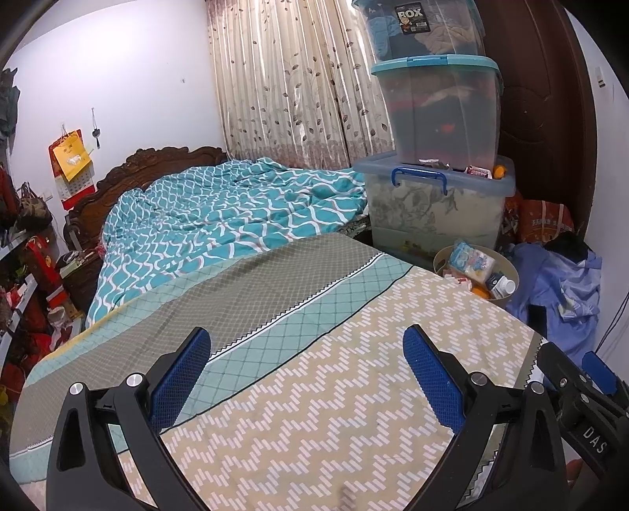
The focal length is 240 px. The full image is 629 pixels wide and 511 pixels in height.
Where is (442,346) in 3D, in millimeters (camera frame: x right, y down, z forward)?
(193, 120, 293)

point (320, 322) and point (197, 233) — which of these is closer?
point (320, 322)

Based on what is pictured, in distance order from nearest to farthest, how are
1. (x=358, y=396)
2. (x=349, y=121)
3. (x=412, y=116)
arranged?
(x=358, y=396) < (x=412, y=116) < (x=349, y=121)

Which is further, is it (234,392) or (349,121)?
(349,121)

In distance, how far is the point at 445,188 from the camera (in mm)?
477

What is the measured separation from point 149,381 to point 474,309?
0.43 metres

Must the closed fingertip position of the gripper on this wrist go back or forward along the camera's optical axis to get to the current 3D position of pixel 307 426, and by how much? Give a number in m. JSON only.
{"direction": "forward", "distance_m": 0.103}

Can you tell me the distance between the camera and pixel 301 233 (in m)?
0.72

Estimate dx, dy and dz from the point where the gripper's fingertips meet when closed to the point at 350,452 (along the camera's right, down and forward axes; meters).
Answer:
(0.045, 0.169, 0.067)

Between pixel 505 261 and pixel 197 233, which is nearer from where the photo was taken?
pixel 505 261

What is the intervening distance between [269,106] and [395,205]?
5.243 ft

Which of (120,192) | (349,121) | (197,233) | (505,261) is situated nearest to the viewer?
(505,261)

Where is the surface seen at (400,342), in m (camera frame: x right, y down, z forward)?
(0.135, 0.116, 0.319)

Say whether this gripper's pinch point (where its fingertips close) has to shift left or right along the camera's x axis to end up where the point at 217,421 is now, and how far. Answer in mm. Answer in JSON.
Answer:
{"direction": "left", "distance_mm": 117}

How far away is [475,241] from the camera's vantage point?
52.0cm

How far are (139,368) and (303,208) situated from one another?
0.81 meters

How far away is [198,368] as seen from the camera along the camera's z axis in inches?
3.59

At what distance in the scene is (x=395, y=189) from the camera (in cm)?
62.8

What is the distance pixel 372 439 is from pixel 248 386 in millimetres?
179

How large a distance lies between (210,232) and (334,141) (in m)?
1.05

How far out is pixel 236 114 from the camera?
202.3 cm

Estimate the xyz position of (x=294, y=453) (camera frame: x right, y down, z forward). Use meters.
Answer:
(-0.015, 0.210, 0.205)

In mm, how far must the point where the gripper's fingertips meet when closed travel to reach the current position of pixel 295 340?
246

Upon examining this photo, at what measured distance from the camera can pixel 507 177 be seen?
0.42 metres

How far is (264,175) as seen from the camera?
1545 millimetres

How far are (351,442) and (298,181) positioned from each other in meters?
1.20

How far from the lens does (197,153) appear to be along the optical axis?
2160 mm
